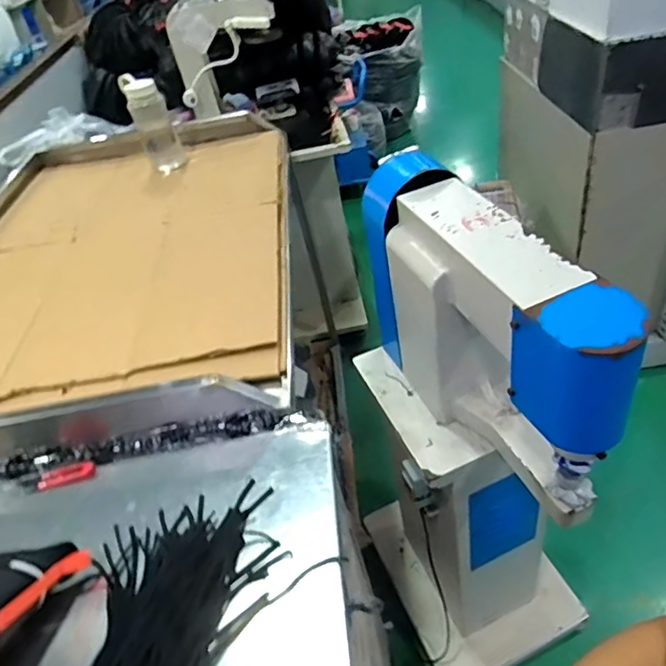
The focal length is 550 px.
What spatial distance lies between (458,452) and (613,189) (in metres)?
0.860

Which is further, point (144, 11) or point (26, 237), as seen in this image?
point (144, 11)

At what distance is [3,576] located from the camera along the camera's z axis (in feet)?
1.734

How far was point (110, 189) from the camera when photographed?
127.9 cm

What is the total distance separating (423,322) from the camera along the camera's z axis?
2.405 feet

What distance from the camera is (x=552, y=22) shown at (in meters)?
1.257

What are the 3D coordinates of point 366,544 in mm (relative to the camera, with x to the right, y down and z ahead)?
(81, 503, 1301)

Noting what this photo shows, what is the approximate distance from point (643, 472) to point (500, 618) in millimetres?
564

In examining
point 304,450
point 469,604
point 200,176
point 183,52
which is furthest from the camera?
point 183,52

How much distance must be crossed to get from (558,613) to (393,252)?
2.962 ft

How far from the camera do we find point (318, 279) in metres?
1.681

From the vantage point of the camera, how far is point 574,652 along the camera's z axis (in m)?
1.113

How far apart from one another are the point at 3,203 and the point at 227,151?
1.631 feet

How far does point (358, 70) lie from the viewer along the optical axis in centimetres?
240.6

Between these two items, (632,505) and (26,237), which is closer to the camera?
(26,237)

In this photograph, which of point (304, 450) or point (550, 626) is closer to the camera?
point (304, 450)

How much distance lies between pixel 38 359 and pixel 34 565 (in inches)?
14.83

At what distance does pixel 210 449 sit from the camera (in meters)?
0.699

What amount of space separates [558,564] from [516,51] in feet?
4.318

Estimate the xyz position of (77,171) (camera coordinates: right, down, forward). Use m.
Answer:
(-0.594, -0.377, 1.368)

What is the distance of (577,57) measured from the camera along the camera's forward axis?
1163 mm

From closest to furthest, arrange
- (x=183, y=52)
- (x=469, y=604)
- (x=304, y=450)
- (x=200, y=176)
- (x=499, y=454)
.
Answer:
(x=304, y=450), (x=499, y=454), (x=469, y=604), (x=200, y=176), (x=183, y=52)

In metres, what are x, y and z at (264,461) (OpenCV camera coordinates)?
(-0.081, 0.155, 0.668)
